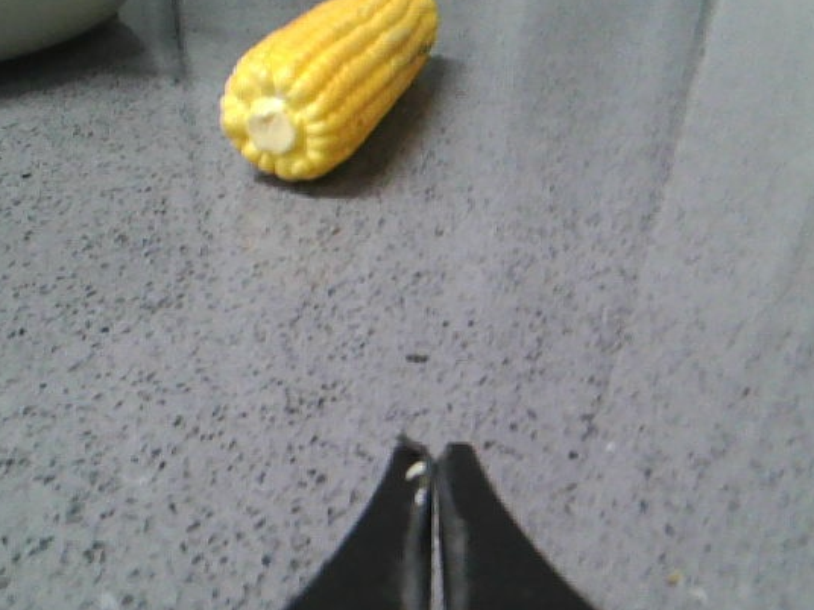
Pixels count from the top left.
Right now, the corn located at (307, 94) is 170 mm from the gripper tips.
